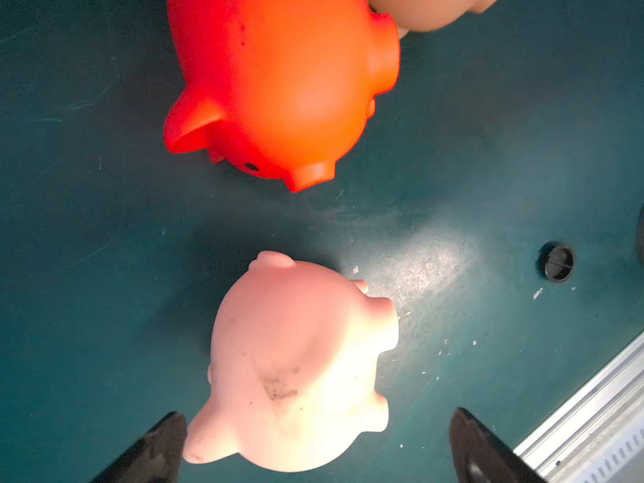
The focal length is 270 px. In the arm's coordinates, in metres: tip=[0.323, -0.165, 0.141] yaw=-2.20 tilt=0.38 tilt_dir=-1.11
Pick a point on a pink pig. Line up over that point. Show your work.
Pink pig: pixel (302, 334)
Spot straight below the gripper: (303, 350)
Offset right in the picture ≈ 0.000 m
Offset up in the picture ≈ 0.006 m
Picture right, in the arm's axes = (cos(yaw), sin(yaw)) = (cos(-2.20), sin(-2.20)) = (-0.589, -0.808)
Picture up, in the arm's axes = (-sin(yaw), cos(yaw)) = (0.808, -0.589)
Move = offset right × picture right + offset up × picture up = 0.000 × (-0.589, -0.808) + 0.006 × (0.808, -0.589) = (0.005, -0.004) m
New position = tip + move = (0.323, -0.165) + (0.005, -0.004) = (0.328, -0.169) m
Distance to move = √(0.005² + (-0.004)²) = 0.006 m
Already lined up (within 0.02 m)? 0.006 < 0.02, so yes
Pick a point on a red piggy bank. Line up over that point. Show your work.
Red piggy bank: pixel (286, 66)
Spot straight below the gripper: (303, 350)
Offset right in the picture ≈ -0.006 m
Offset up in the picture ≈ 0.115 m
Picture right, in the arm's axes = (cos(yaw), sin(yaw)) = (cos(-2.20), sin(-2.20)) = (-0.589, -0.808)
Picture up, in the arm's axes = (-sin(yaw), cos(yaw)) = (0.808, -0.589)
Move = offset right × picture right + offset up × picture up = -0.006 × (-0.589, -0.808) + 0.115 × (0.808, -0.589) = (0.096, -0.063) m
New position = tip + move = (0.323, -0.165) + (0.096, -0.063) = (0.419, -0.228) m
Distance to move = √(0.096² + (-0.063)²) = 0.115 m
Already lined up (within 0.02 m)? 0.115 ≥ 0.02, so no
